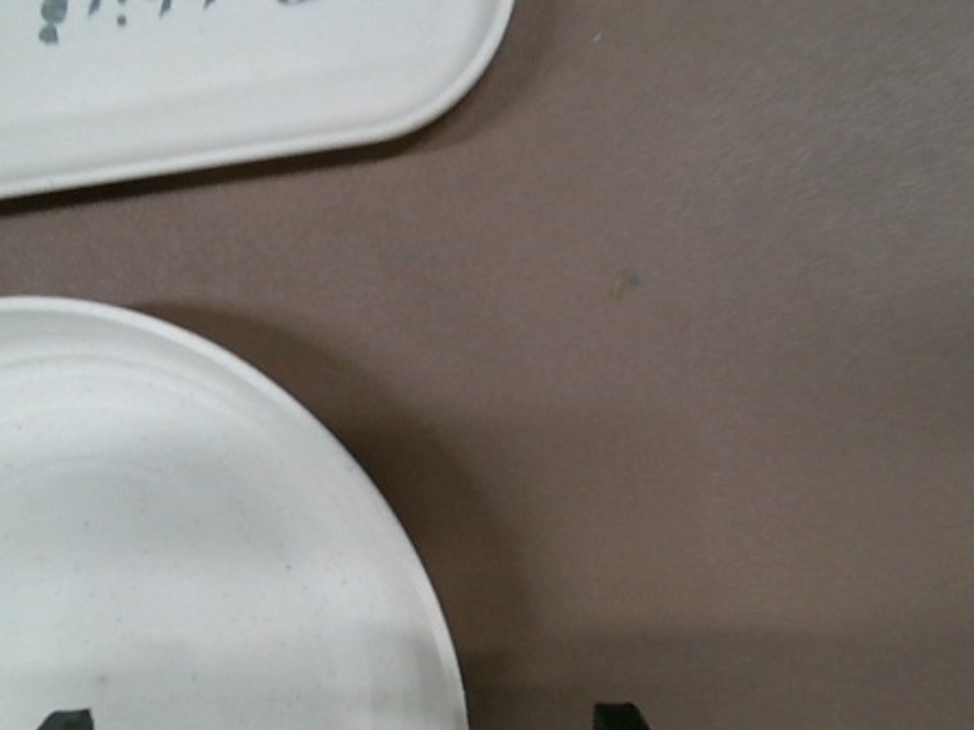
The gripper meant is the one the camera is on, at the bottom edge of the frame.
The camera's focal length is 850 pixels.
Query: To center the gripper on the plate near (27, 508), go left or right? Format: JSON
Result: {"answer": "left"}
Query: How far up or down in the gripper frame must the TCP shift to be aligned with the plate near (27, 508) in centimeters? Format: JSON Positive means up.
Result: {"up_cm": 2.9}
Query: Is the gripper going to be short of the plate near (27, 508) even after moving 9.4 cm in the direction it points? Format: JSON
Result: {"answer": false}
